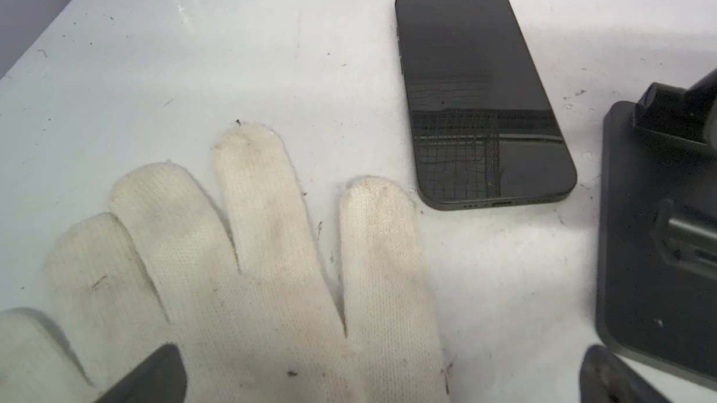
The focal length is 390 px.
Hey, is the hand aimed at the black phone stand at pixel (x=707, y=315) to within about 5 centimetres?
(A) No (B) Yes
(A) No
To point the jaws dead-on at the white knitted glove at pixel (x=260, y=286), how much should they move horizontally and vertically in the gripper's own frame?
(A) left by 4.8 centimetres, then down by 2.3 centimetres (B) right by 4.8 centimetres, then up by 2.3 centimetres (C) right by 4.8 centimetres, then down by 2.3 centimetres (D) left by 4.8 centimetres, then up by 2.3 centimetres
(A) left by 4.8 centimetres, then down by 2.3 centimetres
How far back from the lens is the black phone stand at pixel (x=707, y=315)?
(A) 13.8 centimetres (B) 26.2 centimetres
(A) 13.8 centimetres
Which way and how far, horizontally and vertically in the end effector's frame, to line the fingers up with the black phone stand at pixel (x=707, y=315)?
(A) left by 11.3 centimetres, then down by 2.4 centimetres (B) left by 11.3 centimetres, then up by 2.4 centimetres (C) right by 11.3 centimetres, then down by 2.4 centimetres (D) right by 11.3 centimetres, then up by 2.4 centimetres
(C) right by 11.3 centimetres, then down by 2.4 centimetres
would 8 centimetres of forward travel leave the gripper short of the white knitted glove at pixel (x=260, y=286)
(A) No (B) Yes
(A) No
